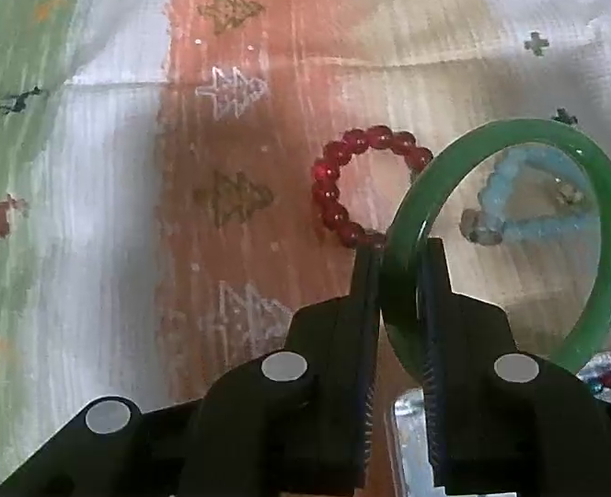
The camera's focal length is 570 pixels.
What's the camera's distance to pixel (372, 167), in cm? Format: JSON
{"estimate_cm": 29.3}
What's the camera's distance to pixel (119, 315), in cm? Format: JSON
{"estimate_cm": 26.5}
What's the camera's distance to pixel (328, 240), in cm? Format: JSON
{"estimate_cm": 27.7}
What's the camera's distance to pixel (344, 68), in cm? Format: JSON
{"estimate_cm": 31.6}
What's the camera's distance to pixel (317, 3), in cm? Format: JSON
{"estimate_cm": 33.6}
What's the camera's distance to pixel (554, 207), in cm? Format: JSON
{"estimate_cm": 27.9}
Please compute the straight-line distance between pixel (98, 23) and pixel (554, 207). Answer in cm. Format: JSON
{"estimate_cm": 30.3}
